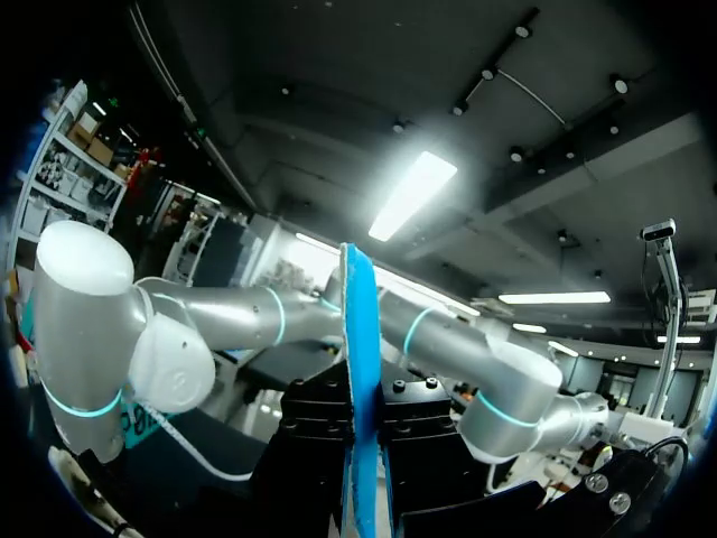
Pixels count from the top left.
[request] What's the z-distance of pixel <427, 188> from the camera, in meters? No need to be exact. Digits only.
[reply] 2.09
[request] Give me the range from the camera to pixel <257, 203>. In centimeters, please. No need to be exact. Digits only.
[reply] 473
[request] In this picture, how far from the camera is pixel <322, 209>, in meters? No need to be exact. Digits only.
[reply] 4.85
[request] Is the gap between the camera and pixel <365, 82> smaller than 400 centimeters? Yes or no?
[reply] yes
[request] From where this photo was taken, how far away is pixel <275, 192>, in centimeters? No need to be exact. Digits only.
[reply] 475
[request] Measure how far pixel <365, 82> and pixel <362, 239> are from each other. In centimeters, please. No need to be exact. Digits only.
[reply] 352
